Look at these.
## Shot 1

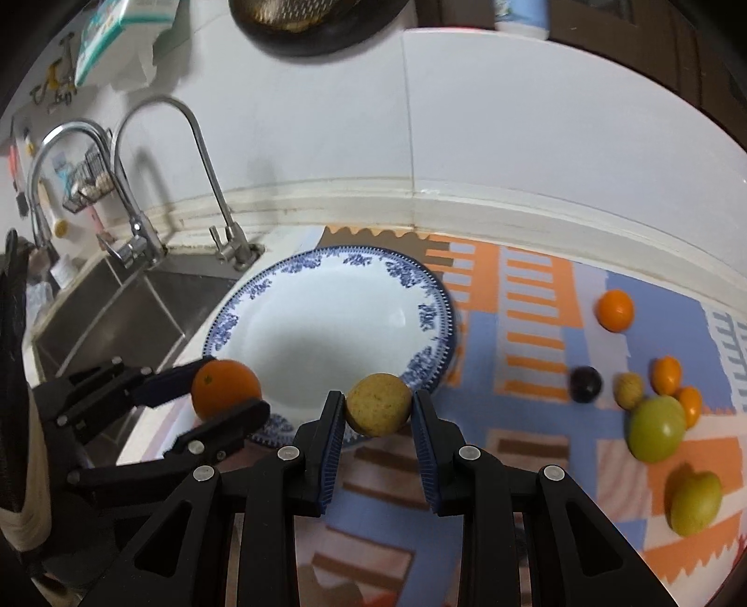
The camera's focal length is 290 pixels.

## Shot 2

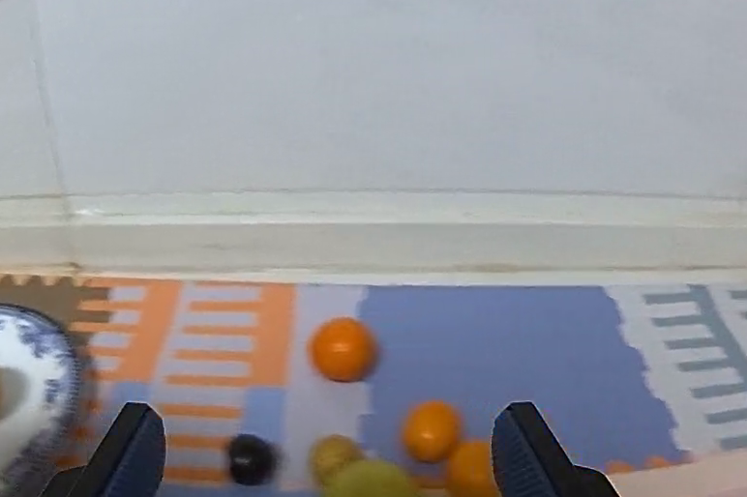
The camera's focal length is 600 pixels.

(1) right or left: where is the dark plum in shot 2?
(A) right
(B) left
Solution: B
